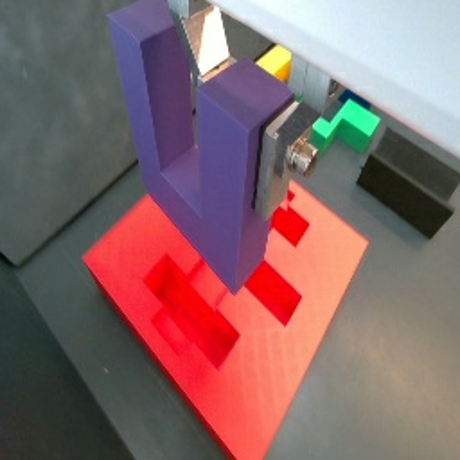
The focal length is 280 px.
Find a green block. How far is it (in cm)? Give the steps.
Pixel: (353, 123)
Endpoints: (328, 121), (368, 145)
Size in the image = sqrt((368 - 328)^2 + (145 - 121)^2) = 47 px
True size ≈ 7.3 cm
Depth = focal length * true size / size in the image = 280 * 7.3 / 47 = 43.5 cm
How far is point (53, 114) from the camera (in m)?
0.361
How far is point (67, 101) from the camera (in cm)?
37.1
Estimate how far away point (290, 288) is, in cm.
30.5
